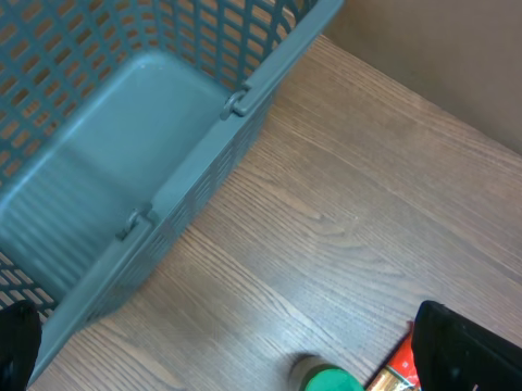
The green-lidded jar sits 14.0 inches from the camera.
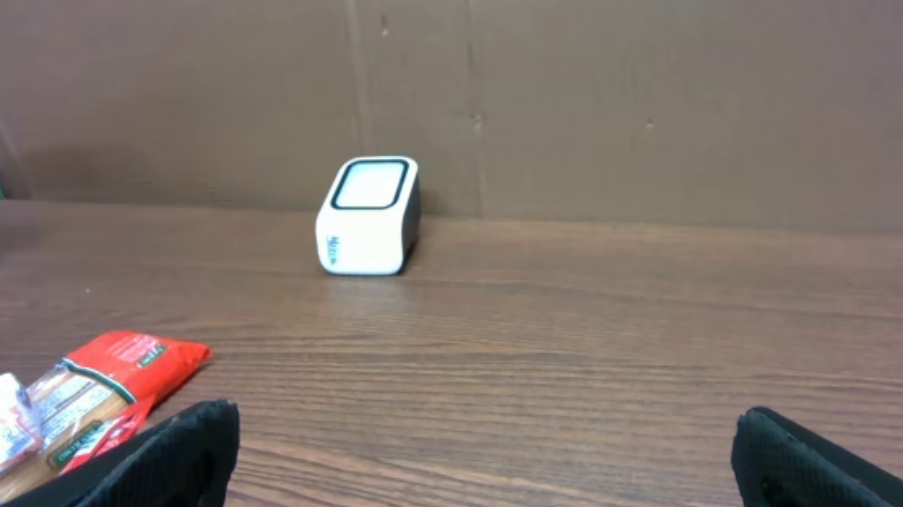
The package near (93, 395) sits 13.5 inches from the camera.
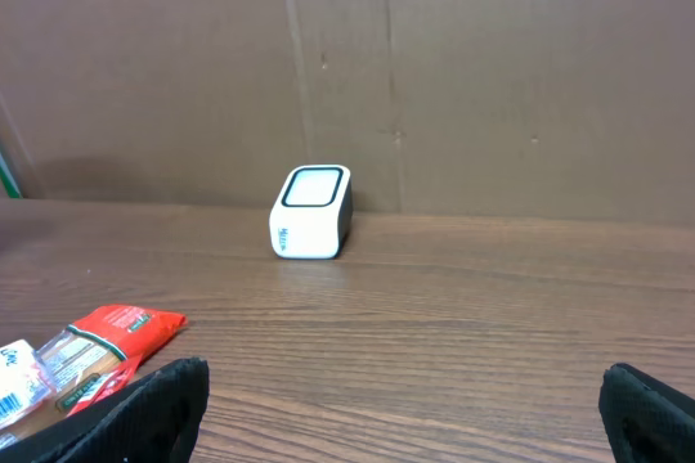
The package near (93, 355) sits 13.4 inches from the camera.
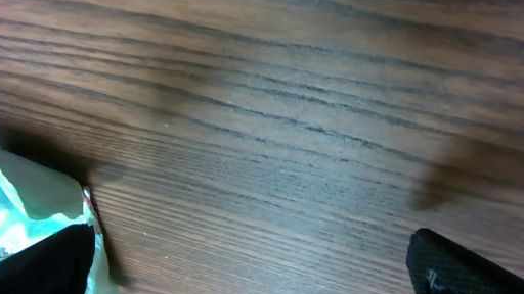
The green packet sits 4.5 inches from the camera.
